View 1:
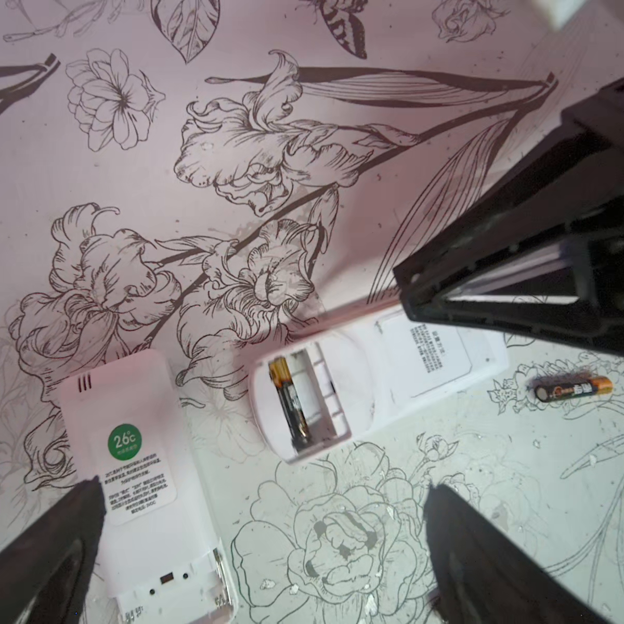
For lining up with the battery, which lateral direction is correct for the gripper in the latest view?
right
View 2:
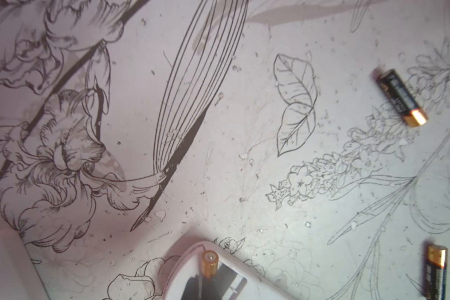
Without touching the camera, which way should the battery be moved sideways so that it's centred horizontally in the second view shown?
left
